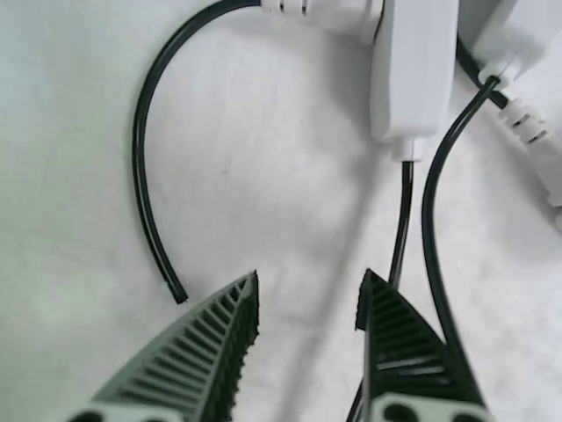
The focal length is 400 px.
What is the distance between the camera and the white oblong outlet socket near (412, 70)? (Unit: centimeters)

11.8 centimeters

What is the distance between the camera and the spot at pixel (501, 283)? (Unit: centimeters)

14.9 centimeters

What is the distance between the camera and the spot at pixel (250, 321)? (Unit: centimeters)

11.7 centimeters

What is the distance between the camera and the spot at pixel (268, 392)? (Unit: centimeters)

15.5 centimeters

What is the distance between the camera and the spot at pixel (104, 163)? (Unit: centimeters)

15.4 centimeters

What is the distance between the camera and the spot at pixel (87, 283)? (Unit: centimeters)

15.7 centimeters

